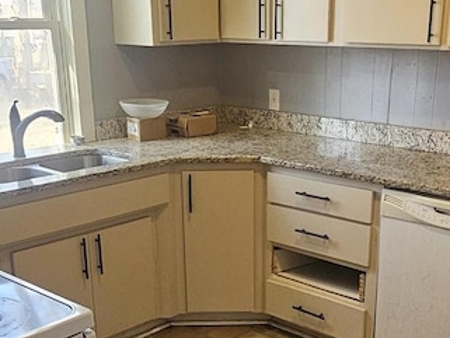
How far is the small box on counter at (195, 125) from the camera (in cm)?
372.9
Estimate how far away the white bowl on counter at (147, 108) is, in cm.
351.0
